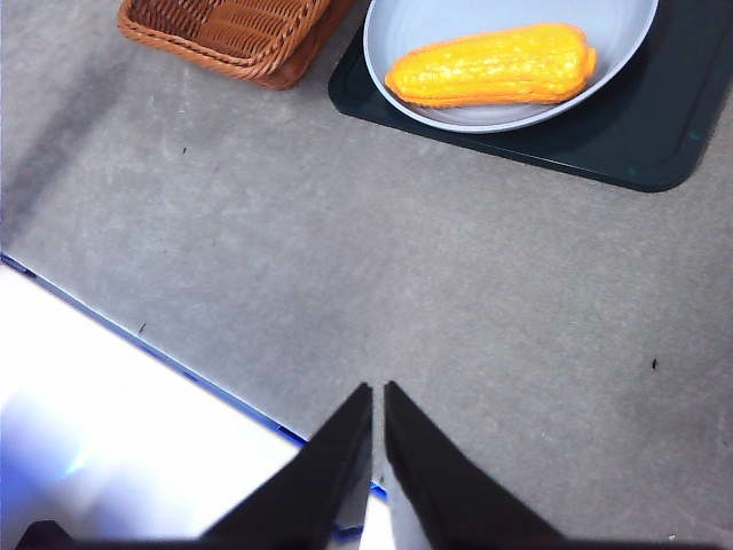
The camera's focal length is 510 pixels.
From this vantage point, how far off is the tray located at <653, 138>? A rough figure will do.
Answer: Around 32cm.
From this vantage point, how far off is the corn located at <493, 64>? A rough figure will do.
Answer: Around 32cm.
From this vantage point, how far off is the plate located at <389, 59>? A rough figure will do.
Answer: Around 39cm.
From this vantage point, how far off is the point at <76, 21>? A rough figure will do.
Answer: Around 57cm.
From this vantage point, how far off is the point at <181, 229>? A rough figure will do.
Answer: Around 42cm.
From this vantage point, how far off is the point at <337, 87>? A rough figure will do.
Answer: Around 41cm.
